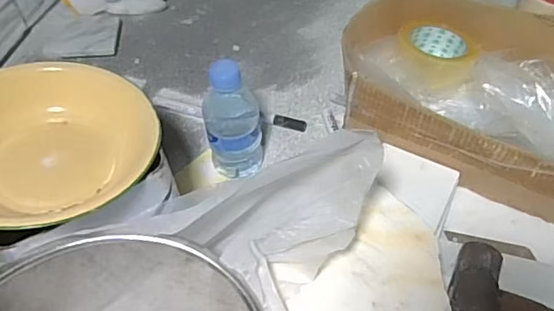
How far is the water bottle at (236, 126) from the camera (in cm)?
60.5
